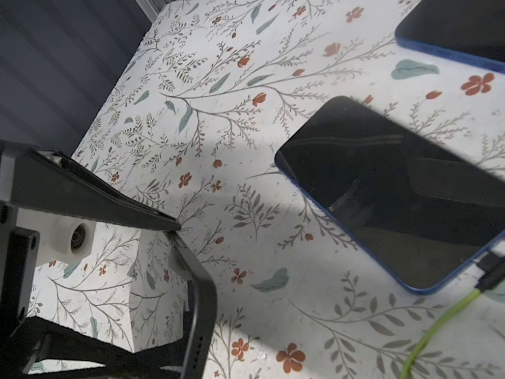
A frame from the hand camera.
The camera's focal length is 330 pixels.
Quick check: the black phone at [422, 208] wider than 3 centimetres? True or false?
true

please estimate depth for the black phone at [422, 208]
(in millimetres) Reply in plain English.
In camera coordinates, the black phone at [422, 208] has a depth of 193 millimetres.

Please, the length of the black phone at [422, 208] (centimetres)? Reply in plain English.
Lengthwise, the black phone at [422, 208] comes in at around 14.8 centimetres.

